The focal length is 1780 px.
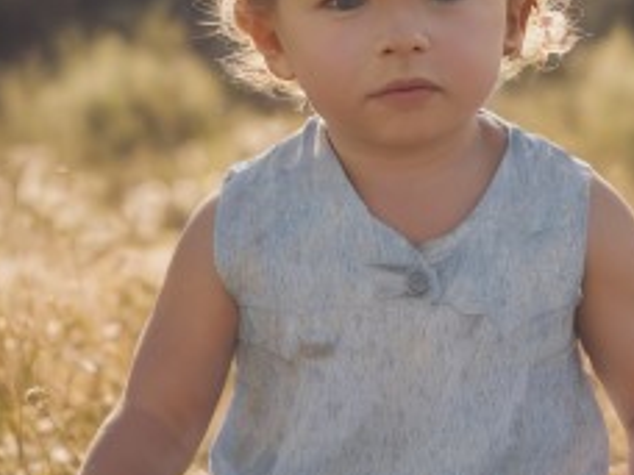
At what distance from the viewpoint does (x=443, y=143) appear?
8.68ft

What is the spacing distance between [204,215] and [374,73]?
36 centimetres

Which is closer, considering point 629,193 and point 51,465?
point 51,465

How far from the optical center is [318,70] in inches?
99.7

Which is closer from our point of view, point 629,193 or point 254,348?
point 254,348

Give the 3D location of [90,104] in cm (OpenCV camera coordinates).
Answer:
(-161, -95, 1273)

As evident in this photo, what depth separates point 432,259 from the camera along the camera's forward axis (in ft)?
8.45

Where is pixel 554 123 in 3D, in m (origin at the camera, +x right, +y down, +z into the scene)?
(1.49, -0.72, 11.14)

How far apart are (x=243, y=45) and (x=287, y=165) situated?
0.36m

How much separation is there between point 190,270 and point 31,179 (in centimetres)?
162

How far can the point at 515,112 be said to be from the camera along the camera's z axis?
11.4 m

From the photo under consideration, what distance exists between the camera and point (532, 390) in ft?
8.54

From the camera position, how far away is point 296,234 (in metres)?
2.61

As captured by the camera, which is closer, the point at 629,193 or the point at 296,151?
the point at 296,151

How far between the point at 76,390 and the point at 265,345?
0.99 m

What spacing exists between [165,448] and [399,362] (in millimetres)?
358

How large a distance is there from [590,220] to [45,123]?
994 centimetres

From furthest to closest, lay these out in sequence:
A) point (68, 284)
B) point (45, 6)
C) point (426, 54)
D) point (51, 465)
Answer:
point (45, 6) > point (68, 284) > point (51, 465) > point (426, 54)

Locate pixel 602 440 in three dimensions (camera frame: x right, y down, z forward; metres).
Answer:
(0.43, 0.30, 2.67)

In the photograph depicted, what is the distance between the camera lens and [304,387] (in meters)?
2.61

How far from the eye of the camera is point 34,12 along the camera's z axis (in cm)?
2115

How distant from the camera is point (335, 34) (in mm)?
2504

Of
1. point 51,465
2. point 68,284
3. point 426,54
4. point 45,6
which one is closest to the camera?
point 426,54
